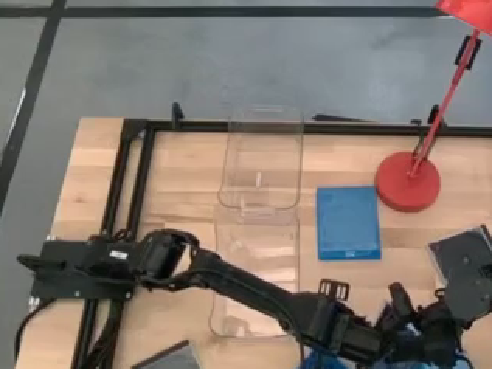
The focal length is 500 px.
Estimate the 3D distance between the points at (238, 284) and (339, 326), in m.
0.176
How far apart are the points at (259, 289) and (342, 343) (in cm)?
16.6
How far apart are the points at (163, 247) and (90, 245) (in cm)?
27.8
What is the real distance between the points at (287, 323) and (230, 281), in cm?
10.4
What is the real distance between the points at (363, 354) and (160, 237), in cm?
35.7
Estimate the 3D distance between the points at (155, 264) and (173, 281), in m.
0.042
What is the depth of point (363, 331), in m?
0.789
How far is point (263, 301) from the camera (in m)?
0.713
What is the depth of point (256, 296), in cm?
71.2
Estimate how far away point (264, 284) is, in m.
0.721
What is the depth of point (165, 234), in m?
0.748
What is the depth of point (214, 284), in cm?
69.4
